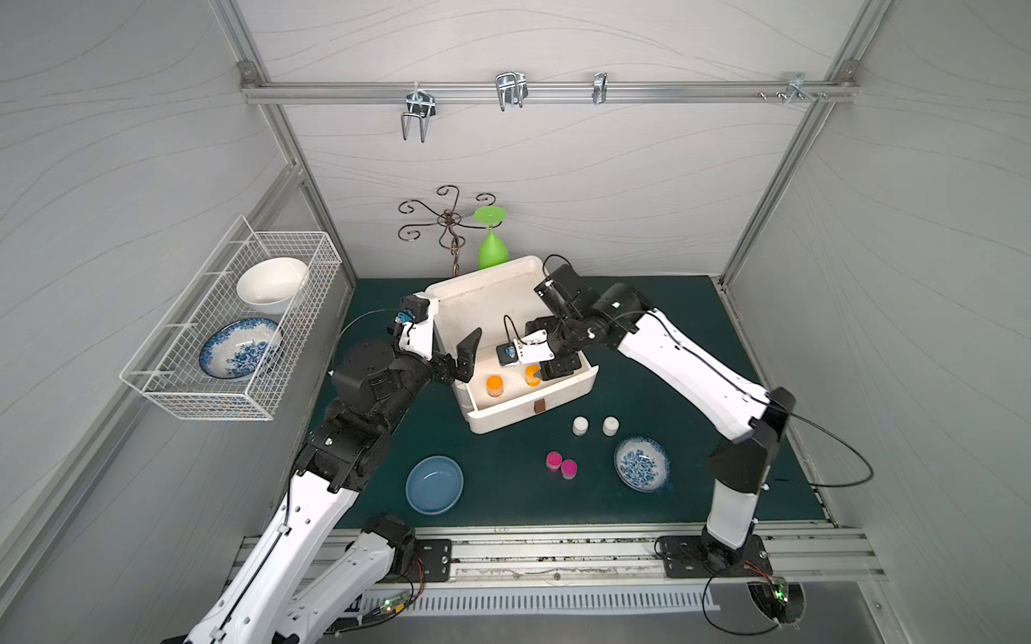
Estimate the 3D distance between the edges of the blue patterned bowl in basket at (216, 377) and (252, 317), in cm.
10.6
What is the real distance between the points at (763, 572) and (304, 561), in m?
0.78
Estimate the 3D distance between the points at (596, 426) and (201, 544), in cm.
77.0
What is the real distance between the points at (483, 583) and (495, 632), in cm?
7.6
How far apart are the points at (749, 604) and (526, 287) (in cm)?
73.5
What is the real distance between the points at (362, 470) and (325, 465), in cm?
4.1
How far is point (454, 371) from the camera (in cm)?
59.2
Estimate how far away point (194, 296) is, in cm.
65.6
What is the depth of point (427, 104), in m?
0.80
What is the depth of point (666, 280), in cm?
124.1
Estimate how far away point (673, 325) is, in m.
0.52
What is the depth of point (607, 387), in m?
0.82
